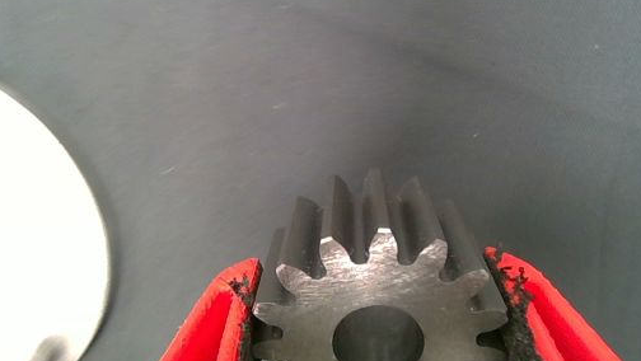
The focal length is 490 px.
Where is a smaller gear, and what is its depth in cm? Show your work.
Position in the image: (374, 336)
Endpoints: (257, 299), (504, 307)
Apparent size = √((504 − 257)² + (307 − 299)²) = 247 px
True size ≈ 3.9 cm
Distance from the camera = focal length × true size / apparent size = 490 × 3.9 / 247 = 7.7 cm
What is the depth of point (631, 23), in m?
0.161
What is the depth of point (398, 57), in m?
0.160
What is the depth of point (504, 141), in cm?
17.0
